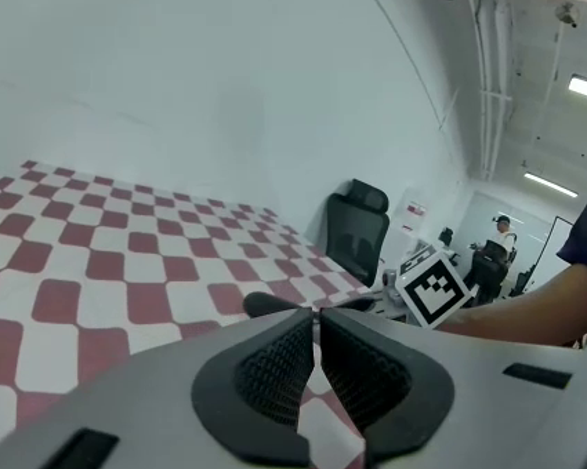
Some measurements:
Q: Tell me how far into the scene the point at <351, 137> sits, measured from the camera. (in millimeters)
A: About 1013 millimeters.
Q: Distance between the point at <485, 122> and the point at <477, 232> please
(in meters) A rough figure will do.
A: About 1.85 meters.
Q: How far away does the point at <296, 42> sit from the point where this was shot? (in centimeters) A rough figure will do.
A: About 63 centimeters.
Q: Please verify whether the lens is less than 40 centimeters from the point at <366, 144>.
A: No.
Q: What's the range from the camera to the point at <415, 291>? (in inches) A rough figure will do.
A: About 8 inches.
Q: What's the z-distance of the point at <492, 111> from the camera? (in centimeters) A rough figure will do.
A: About 111 centimeters.
